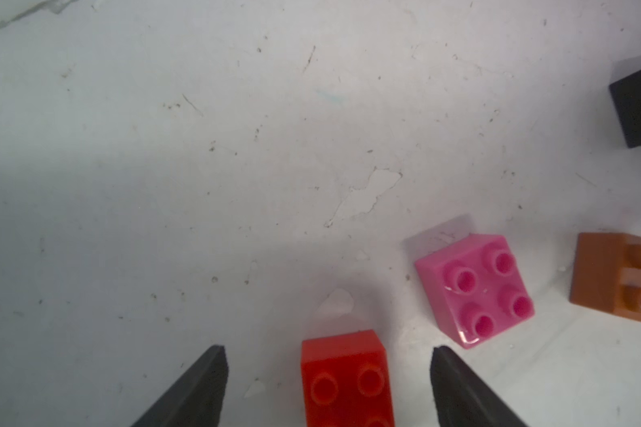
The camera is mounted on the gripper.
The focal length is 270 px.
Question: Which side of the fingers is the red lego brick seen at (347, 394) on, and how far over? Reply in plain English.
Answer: Close to 0.005 metres to the right.

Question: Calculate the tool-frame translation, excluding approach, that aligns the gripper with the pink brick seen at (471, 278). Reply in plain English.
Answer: It's 0.052 metres to the right and 0.021 metres up in the gripper's frame.

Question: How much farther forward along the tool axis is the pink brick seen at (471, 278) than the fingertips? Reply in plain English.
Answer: Around 0.016 metres forward.

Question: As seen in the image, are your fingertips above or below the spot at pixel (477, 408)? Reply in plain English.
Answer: The fingertips appear above the spot at pixel (477, 408) in the image.

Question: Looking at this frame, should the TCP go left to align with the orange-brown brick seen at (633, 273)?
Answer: Nope.

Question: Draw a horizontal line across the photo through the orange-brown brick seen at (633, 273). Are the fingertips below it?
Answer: Yep.

